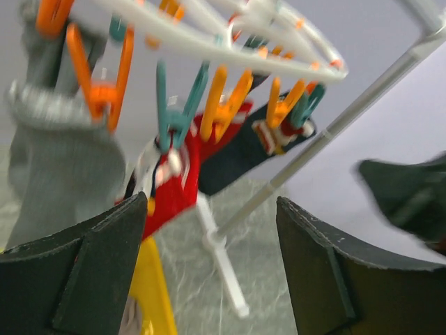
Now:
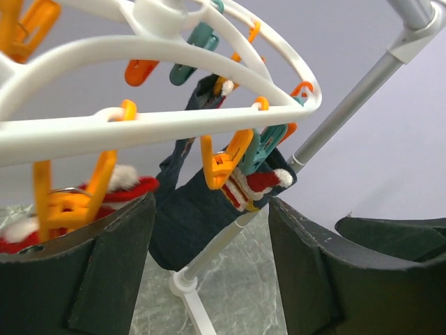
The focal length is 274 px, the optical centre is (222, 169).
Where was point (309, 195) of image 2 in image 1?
[332, 187]
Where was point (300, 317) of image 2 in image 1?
on the gripper
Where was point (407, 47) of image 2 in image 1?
[423, 47]
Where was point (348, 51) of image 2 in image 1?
[383, 57]
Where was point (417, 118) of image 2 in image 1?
[441, 122]
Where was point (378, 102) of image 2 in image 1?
[407, 106]
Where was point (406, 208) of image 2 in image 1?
hidden
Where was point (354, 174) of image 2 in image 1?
hidden
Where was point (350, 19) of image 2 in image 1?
[387, 28]
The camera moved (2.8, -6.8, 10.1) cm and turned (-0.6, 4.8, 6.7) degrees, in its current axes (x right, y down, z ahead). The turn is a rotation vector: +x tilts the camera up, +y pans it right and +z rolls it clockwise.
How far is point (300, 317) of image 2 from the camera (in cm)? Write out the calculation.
Same point in image 1: it moves with the camera, so can't triangulate
Depth by eye ≈ 9.0 cm
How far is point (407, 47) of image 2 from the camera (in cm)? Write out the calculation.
Same point in image 1: (423, 47)
Lens distortion: small
Without the rotation = (423, 47) rotated by (0.6, -4.8, -6.7) degrees = (376, 30)
Parallax in x = 376 - 407 = -31 px
Pixels from centre = 376 - 222 = 154 px
Depth = (focal length × move right - pixels from centre × move ahead) / parallax = (274 × 2.8 - 154 × 10.1) / (-31) = (767.2 - 1555.4) / (-31) = -788.2 / (-31) = 25.4 cm
